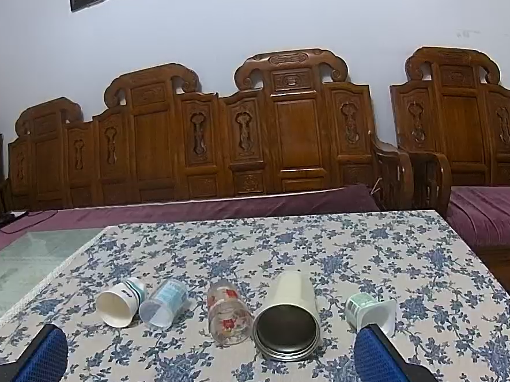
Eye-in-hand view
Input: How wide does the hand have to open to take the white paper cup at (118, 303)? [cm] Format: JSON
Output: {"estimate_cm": 6.6}
